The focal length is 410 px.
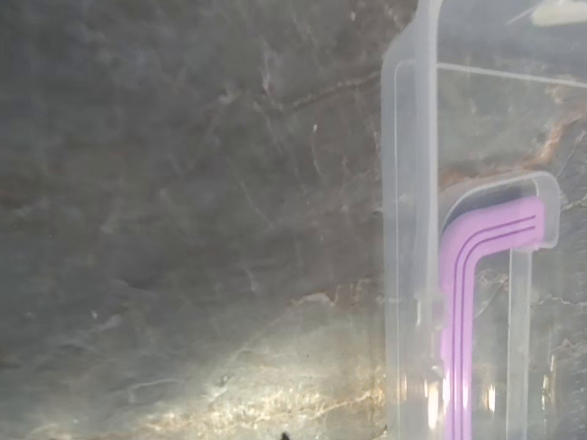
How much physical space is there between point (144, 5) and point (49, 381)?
0.346 ft

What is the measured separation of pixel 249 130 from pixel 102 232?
5.1cm

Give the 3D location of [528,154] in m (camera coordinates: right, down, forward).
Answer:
(0.105, -0.028, 0.168)

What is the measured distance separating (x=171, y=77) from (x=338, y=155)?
5.5 cm

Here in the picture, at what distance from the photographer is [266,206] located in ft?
0.486

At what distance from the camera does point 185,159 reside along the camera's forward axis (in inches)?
5.63

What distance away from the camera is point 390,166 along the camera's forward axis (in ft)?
0.511

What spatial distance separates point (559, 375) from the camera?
0.180 meters

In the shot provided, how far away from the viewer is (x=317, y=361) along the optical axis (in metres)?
0.155

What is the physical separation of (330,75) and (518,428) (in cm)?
17.4

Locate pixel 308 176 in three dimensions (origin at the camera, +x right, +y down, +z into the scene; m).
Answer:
(0.007, -0.014, 0.150)

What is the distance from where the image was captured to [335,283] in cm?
15.4

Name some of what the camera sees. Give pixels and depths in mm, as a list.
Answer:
- purple handle (465, 366): 168 mm

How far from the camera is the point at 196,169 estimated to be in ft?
0.471

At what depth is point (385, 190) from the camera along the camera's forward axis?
15.6cm
